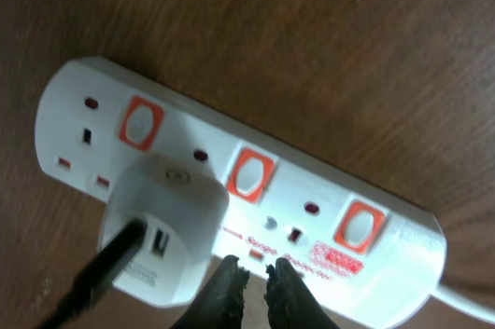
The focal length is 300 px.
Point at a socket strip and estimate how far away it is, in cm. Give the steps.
Position in the image: (361, 241)
Edges: (40, 99), (435, 287)
Size in the image = sqrt((435 - 40)^2 + (287 - 99)^2) = 437 px
Physical size: about 20.4 cm
Distance from the camera = focal length * physical size / size in the image = 300 * 20.4 / 437 = 14.0 cm
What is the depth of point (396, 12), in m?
0.119
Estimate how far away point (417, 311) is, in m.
0.181
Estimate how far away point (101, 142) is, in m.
0.143
